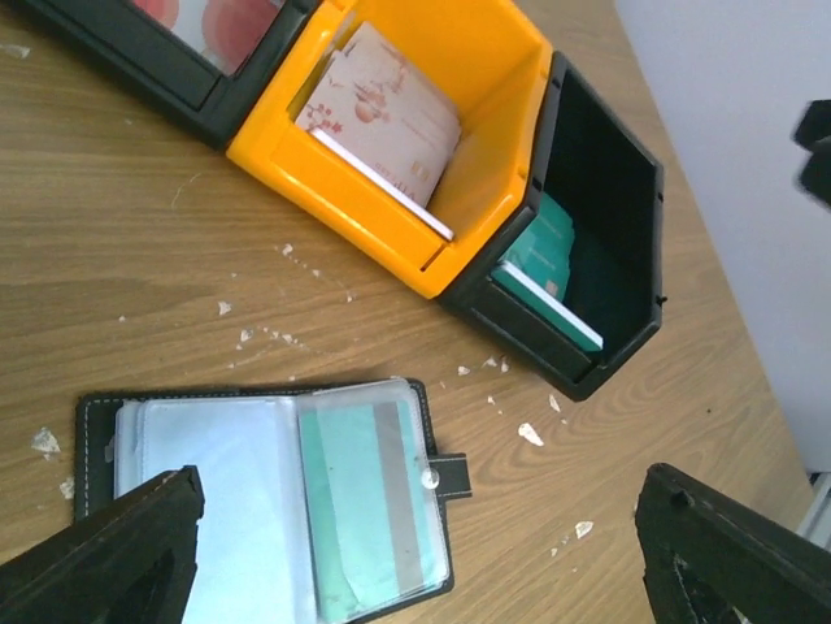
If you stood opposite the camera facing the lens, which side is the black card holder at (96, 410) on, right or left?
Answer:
Right
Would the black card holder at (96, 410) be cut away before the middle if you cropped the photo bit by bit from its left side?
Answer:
Yes
